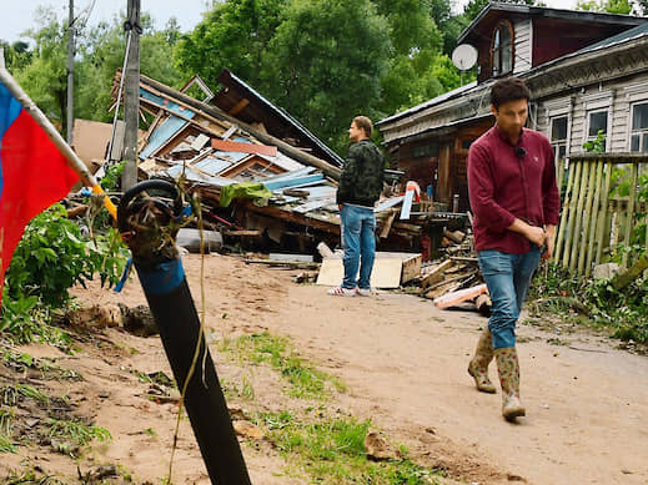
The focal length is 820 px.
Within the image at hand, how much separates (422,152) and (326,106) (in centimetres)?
1367

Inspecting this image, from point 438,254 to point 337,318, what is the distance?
8.18 meters

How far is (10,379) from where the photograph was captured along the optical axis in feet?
13.3

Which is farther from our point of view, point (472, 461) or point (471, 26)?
point (471, 26)

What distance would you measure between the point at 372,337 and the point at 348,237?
3044 mm

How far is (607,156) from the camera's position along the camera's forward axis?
31.7 feet

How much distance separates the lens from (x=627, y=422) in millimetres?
5167

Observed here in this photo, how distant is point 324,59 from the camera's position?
1672 inches

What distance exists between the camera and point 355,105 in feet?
142

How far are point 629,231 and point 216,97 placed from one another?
15556mm

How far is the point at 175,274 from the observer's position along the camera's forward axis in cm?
166

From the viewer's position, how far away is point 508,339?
5077mm

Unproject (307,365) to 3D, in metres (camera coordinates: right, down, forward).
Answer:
(-0.12, 0.92, 6.10)

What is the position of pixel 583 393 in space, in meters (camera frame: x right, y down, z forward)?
(1.83, 1.07, 5.90)

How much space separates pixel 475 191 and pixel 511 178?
24 cm

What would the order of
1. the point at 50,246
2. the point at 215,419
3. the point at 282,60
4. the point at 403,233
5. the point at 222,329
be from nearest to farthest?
the point at 215,419 → the point at 50,246 → the point at 222,329 → the point at 403,233 → the point at 282,60

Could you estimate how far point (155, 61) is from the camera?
2071 inches

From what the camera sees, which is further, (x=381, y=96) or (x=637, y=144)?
(x=381, y=96)

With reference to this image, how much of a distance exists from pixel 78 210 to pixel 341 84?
32.2m

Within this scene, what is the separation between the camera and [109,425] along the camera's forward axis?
381cm

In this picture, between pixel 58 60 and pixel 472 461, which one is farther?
pixel 58 60

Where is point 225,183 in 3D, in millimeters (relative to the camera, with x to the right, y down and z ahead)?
(-2044, -1213, 17004)

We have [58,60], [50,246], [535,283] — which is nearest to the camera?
[50,246]
